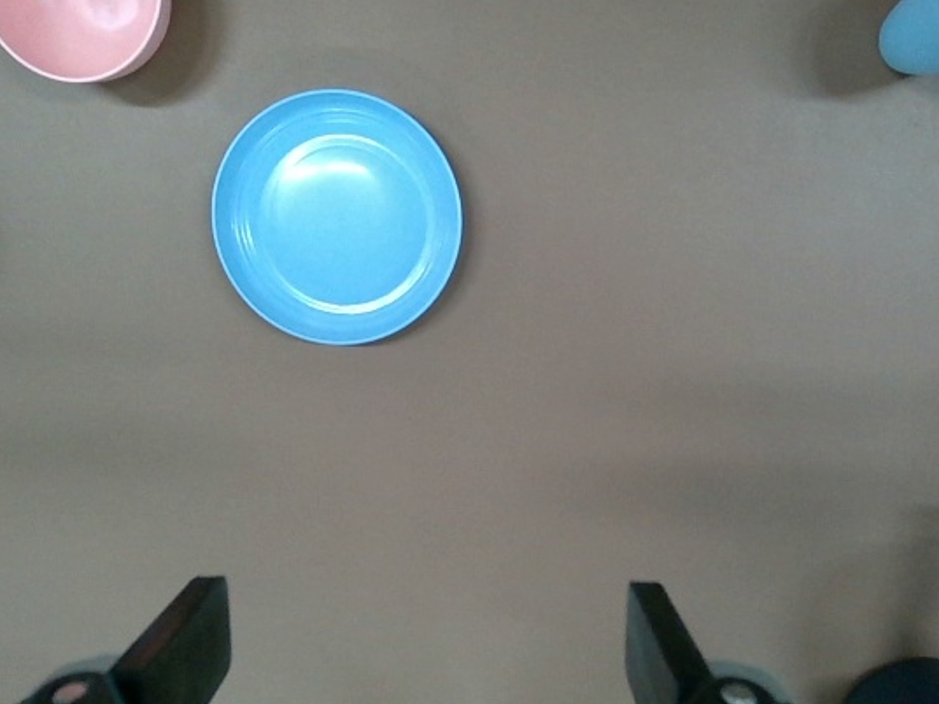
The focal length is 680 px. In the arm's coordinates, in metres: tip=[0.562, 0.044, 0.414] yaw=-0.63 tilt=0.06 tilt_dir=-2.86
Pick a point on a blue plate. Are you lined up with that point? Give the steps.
Blue plate: pixel (337, 212)
Where the gripper would land: (480, 341)
Error right in the image ≈ -0.115 m
Error up in the image ≈ 0.107 m
Image right, in the arm's axes = (cos(yaw), sin(yaw)) = (cos(-0.63), sin(-0.63)) = (0.808, -0.589)
Image up, in the arm's axes = (-sin(yaw), cos(yaw)) = (0.589, 0.808)
Move = error right × image right + error up × image up = -0.115 × (0.808, -0.589) + 0.107 × (0.589, 0.808) = (-0.030, 0.154) m
Goal = tip + move = (0.562, 0.044) + (-0.030, 0.154) = (0.532, 0.198) m
Length of the move = √((-0.030)² + 0.154²) = 0.157 m
Lined up (within 0.02 m)? 0.157 ≥ 0.02, so no
